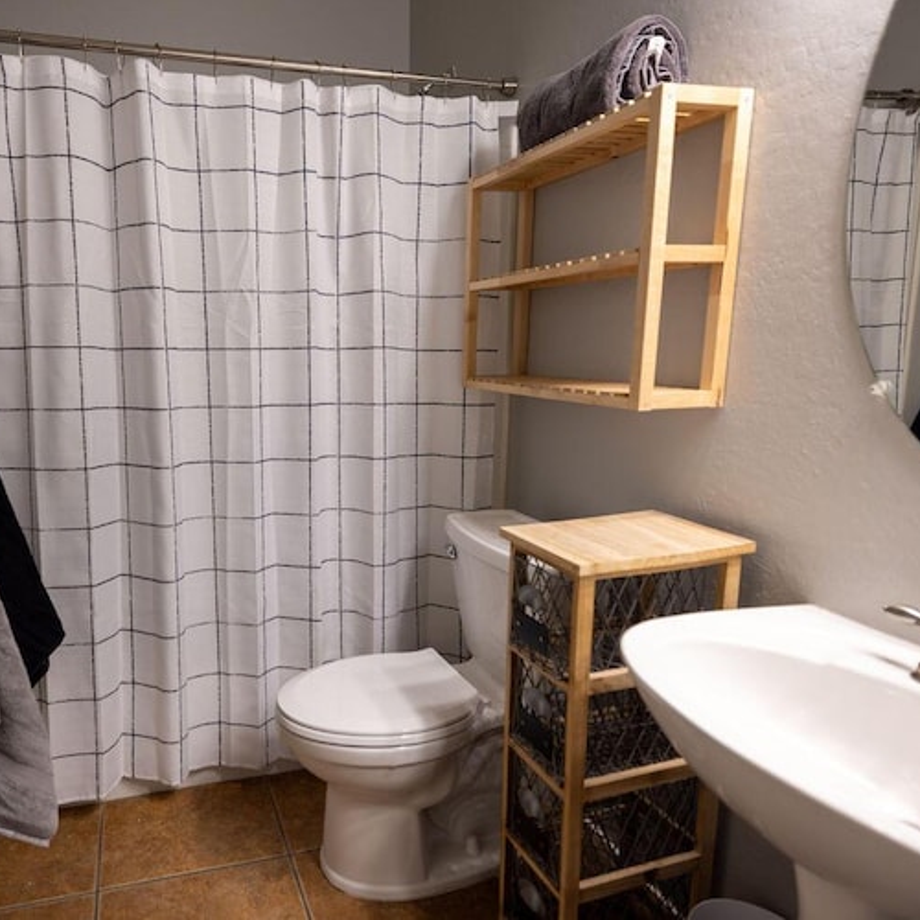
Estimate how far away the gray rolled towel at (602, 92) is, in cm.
124.4
